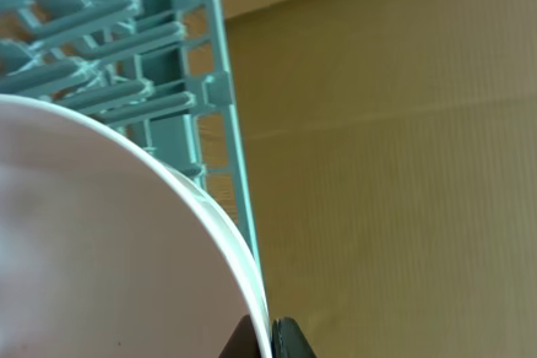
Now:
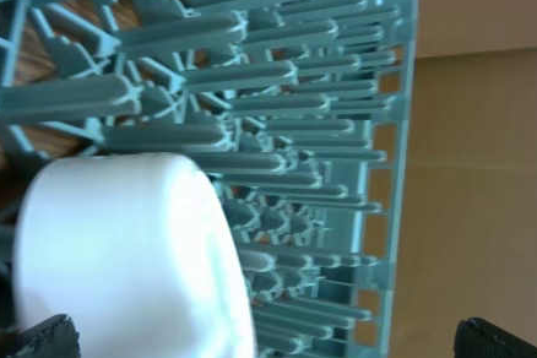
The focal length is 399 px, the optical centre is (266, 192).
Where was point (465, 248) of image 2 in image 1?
[368, 213]
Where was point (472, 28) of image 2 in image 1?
out of view
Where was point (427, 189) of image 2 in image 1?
[315, 156]
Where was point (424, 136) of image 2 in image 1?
[298, 96]
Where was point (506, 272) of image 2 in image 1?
[416, 229]
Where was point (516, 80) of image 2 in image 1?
[380, 8]
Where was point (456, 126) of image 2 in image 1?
[329, 77]
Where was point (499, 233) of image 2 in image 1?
[399, 188]
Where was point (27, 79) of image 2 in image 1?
out of view
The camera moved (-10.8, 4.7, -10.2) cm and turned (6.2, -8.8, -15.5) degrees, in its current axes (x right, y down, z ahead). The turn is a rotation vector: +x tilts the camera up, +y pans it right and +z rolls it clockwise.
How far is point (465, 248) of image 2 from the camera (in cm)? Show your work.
Same point in image 1: (368, 213)
Lens distortion: small
Corrected for the turn = (368, 213) rotated by (-6.2, 8.8, 15.5) degrees = (422, 296)
Disparity in y = 296 − 248 = 48 px
Pixels from centre = 296 − 192 = 104 px
Depth = (focal length × move down − pixels from centre × move ahead) ÷ disparity = (399 × 4.7 − 104 × (-10.2)) ÷ 48 = (1875.3 − (-1060.8)) ÷ 48 = 2936.1 ÷ 48 = 61.2 cm
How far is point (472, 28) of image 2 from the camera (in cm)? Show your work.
Same point in image 1: out of view, so can't triangulate
Depth by eye ≈ 57.3 cm
